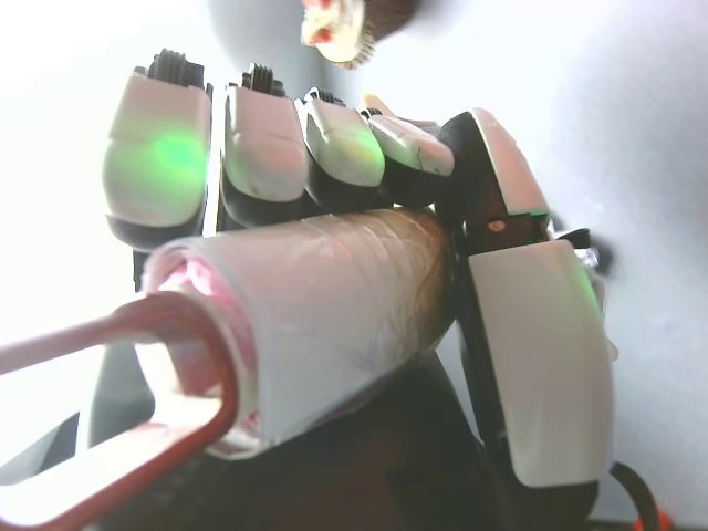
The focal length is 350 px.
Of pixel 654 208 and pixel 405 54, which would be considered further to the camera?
pixel 405 54

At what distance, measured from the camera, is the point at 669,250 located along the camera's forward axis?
0.20 m

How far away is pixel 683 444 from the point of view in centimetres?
27.7

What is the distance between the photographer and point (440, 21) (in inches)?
9.46

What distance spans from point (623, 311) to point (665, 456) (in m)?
0.16

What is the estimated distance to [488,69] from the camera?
23.1 centimetres

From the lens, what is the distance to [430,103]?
0.929ft

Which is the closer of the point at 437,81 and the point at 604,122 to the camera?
the point at 604,122

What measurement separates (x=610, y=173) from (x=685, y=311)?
107mm

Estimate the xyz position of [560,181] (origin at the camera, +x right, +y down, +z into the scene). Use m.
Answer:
(0.138, -0.070, 0.233)

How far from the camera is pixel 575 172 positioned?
22.2 cm

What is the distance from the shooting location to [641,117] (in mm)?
177

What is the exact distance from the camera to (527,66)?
0.688ft

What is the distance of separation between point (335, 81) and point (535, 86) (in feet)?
0.72

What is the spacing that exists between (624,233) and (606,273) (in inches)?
1.43

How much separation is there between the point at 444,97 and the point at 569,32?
0.10m

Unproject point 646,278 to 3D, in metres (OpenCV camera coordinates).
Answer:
(0.193, -0.004, 0.225)

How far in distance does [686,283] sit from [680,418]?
13.4cm

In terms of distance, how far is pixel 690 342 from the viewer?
0.747ft

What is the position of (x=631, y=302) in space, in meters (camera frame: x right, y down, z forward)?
(0.197, 0.013, 0.244)
